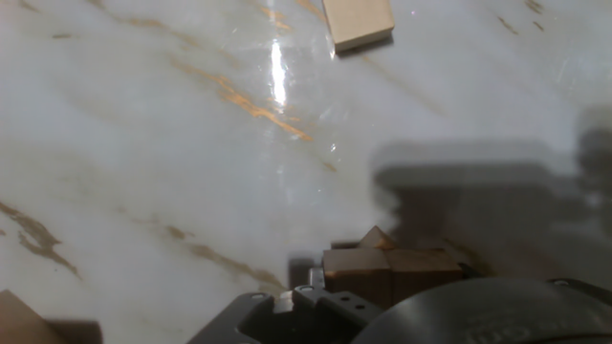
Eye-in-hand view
**Question:** How far is the surface at (13,325) to the surface at (540,160)?
1: 25 inches
2: 6 inches
3: 12 inches
**Answer:** 3

**Question:** Find the depth of the surface at (101,215).
1: 19 inches
2: 65 inches
3: 35 inches
4: 10 inches
**Answer:** 4

**Question:** Depth of the surface at (84,93) from the viewer?
1: 18 inches
2: 3 inches
3: 10 inches
4: 5 inches
**Answer:** 3

**Question:** Give the 3D distance separating the surface at (401,42) and the surface at (101,215).
1: 2 inches
2: 8 inches
3: 4 inches
**Answer:** 2

**Question:** Depth estimate for the surface at (401,42), please.
1: 4 inches
2: 2 inches
3: 19 inches
4: 9 inches
**Answer:** 4

**Question:** Depth estimate for the surface at (13,325), please.
1: 5 inches
2: 3 inches
3: 9 inches
4: 18 inches
**Answer:** 3

